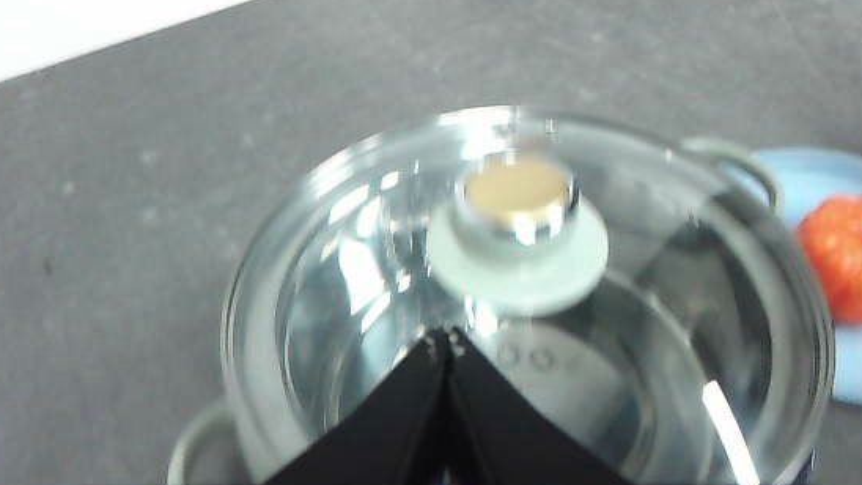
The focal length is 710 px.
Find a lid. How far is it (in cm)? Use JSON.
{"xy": [633, 288], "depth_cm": 38.3}
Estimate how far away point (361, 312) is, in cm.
35.7
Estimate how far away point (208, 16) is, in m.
0.757
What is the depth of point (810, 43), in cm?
64.8
